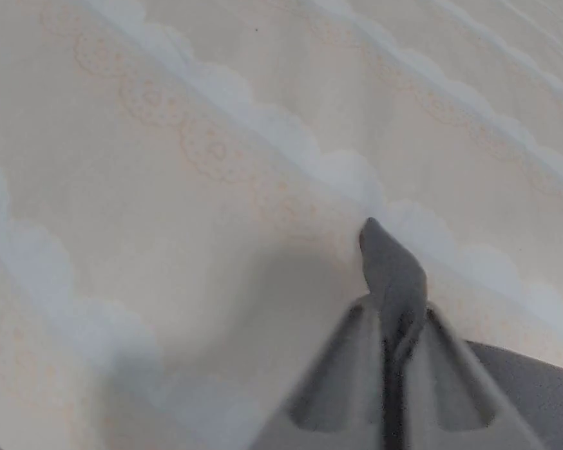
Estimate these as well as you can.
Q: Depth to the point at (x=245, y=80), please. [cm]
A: That's 11.9 cm.
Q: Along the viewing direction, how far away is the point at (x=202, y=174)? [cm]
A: Roughly 10.4 cm from the viewpoint.
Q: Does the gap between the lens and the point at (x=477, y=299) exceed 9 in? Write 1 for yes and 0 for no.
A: 0
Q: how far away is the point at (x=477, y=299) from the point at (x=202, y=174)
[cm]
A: ~9.7 cm
